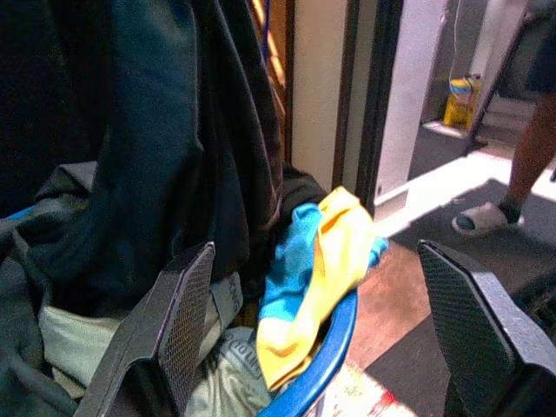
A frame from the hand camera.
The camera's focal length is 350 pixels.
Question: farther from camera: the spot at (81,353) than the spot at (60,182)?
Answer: no

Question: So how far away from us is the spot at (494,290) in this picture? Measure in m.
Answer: 0.080

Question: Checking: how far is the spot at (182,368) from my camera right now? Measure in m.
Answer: 0.080

